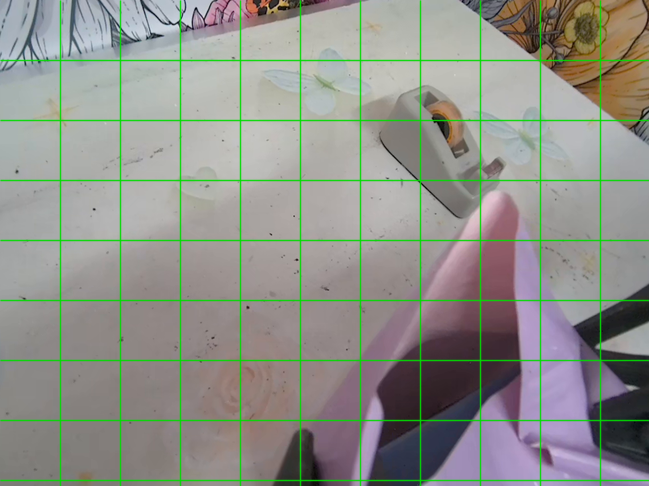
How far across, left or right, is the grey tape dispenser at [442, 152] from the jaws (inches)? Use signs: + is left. -4.0
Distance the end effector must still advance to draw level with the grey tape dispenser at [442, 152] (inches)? 10.9
